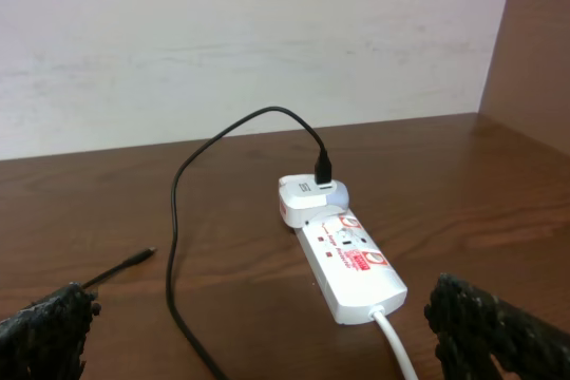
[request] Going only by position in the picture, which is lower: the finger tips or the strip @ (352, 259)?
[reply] the finger tips
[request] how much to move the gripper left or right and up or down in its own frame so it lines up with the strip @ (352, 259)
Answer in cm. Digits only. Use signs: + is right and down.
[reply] 8.9, 11.3
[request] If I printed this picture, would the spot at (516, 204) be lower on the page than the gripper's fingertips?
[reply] no
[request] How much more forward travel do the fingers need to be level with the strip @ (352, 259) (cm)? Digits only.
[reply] 18.0
